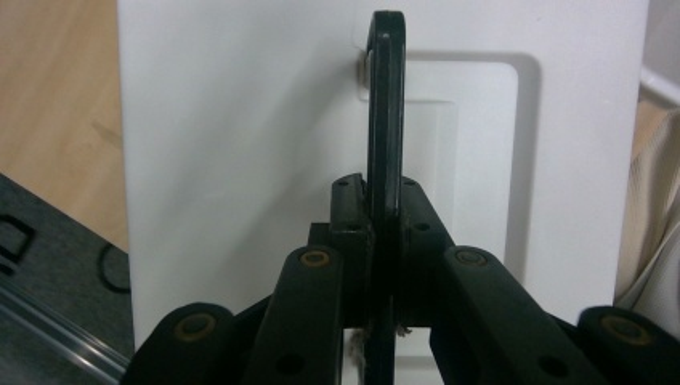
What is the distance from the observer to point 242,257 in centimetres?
17.3

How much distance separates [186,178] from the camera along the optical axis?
0.168 m

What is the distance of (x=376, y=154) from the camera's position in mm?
85

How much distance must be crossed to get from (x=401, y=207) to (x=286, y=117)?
93mm

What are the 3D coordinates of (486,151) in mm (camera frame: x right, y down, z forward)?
(72, -20, 171)

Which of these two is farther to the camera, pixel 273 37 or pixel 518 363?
pixel 273 37

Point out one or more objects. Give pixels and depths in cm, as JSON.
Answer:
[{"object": "handle", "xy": [385, 113], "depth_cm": 8.4}, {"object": "white lid", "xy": [239, 145], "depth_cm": 16.7}]

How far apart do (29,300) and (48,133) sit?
0.882 m

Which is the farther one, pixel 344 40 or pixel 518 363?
pixel 344 40

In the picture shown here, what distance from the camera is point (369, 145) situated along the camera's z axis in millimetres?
87

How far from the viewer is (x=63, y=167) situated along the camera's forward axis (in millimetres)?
305

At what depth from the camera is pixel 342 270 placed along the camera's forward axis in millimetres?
71

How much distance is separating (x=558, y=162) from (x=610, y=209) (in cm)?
3.6

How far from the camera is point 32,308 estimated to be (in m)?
0.902

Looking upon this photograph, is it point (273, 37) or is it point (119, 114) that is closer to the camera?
point (273, 37)

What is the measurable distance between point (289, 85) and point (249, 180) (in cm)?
4.9

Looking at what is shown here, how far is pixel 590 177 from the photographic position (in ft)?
0.560

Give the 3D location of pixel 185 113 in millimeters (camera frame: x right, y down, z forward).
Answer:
(-74, -38, 165)
